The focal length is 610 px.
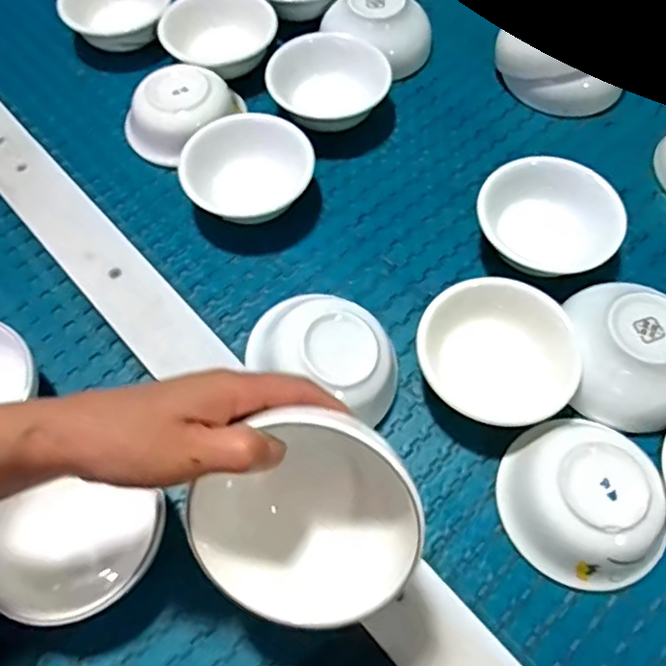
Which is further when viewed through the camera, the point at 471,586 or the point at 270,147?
the point at 270,147

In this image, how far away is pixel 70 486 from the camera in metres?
0.413

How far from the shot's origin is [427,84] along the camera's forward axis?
24.25 inches

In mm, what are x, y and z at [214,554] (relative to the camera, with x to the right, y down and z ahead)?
(-58, 109, 301)

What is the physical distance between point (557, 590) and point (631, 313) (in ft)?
0.643

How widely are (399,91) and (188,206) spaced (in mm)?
243

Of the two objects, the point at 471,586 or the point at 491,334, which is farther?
the point at 491,334

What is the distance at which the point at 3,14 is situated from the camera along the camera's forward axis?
0.680 m

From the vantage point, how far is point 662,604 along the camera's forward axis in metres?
0.393

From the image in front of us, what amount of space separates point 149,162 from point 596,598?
1.670ft

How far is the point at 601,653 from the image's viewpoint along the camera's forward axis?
0.380m

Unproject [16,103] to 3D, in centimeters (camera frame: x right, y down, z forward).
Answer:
(-31.8, -23.1, 61.5)

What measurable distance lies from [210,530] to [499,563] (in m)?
0.209

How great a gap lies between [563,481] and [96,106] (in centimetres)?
54.5

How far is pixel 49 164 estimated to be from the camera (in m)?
0.567

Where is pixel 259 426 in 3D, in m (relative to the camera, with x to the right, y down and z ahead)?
(-0.034, 0.043, 0.282)

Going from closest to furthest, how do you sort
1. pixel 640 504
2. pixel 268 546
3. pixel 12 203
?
pixel 268 546 < pixel 640 504 < pixel 12 203

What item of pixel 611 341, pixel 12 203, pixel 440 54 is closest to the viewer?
pixel 611 341

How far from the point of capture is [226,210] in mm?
507

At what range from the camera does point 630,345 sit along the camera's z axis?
0.423 metres

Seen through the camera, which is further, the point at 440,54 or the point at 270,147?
the point at 440,54

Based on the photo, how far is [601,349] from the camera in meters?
0.427

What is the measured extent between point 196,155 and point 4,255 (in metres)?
0.189
